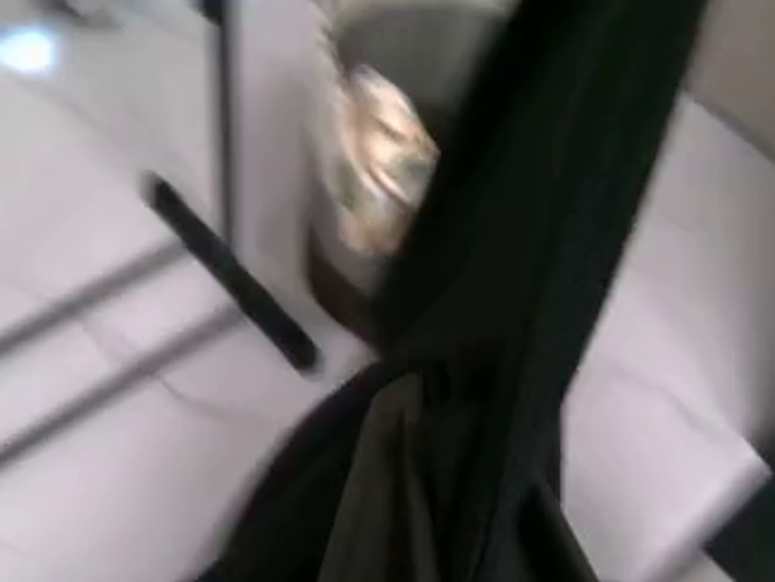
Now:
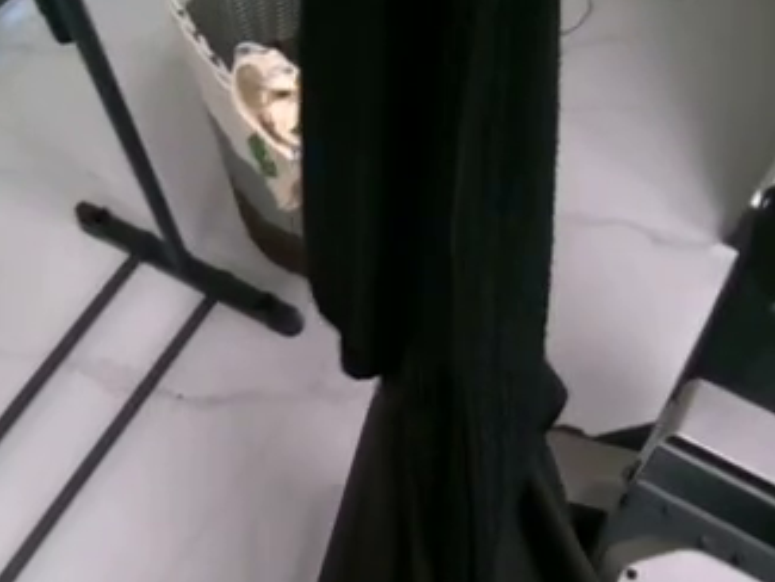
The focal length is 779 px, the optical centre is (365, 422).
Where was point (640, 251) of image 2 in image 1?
[665, 420]
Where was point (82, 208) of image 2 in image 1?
[152, 177]
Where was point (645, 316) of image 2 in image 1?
[650, 483]
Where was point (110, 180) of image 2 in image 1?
[191, 165]
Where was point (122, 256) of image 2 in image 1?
[173, 239]
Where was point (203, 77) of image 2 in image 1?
[317, 94]
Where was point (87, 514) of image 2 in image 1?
[34, 469]
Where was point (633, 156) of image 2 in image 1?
[688, 329]
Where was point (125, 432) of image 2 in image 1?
[105, 404]
